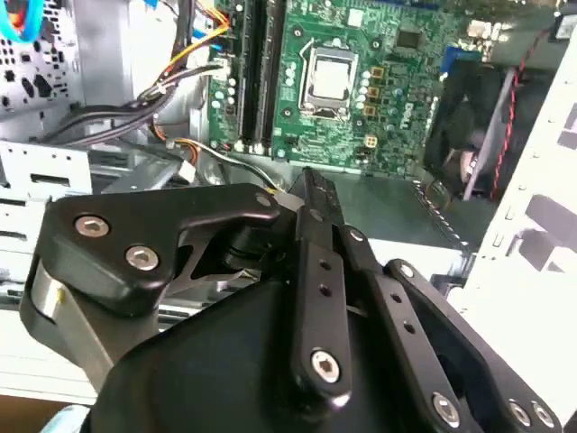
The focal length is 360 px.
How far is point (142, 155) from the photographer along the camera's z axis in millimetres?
331

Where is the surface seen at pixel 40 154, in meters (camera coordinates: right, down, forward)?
(-0.180, -0.043, 0.257)

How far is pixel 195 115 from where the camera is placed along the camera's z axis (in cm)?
36.3

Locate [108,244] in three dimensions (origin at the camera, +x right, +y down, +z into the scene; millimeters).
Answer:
(-36, 6, 72)

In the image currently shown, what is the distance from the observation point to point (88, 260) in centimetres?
6.8

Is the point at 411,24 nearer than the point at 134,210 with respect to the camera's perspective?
No

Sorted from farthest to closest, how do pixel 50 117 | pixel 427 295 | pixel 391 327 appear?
pixel 50 117 > pixel 427 295 > pixel 391 327

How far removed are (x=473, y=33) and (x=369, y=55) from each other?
0.097m

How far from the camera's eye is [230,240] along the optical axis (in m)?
0.112

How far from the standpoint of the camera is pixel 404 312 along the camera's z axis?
9.1 cm

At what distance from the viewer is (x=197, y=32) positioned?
0.325 metres

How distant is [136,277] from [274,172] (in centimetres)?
33.1

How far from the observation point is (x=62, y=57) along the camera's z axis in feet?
1.050

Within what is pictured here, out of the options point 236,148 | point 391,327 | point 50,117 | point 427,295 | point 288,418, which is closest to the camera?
point 288,418

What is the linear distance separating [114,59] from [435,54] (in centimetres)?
30.9

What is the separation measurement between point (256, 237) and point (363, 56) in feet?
0.955

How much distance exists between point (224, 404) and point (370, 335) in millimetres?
44

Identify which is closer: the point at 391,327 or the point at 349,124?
the point at 391,327

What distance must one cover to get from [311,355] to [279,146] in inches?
13.07

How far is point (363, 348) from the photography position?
0.274 ft

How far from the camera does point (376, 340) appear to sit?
0.086 metres

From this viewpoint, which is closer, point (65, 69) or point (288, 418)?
point (288, 418)

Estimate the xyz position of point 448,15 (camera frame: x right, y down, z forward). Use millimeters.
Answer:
(148, -181, 324)
